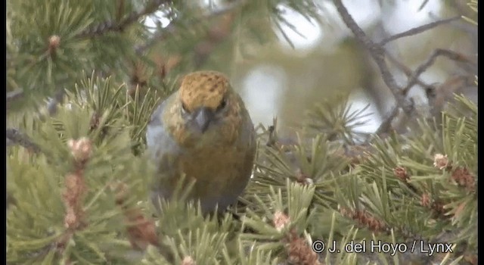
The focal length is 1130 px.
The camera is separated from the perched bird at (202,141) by 68.8 cm.
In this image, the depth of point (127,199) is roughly 50.5 cm.
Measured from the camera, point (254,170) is 68.8 cm away.
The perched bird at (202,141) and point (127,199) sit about 18.7 cm from each other.
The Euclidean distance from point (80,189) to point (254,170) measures 21.0 cm.
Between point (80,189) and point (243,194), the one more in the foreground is point (80,189).
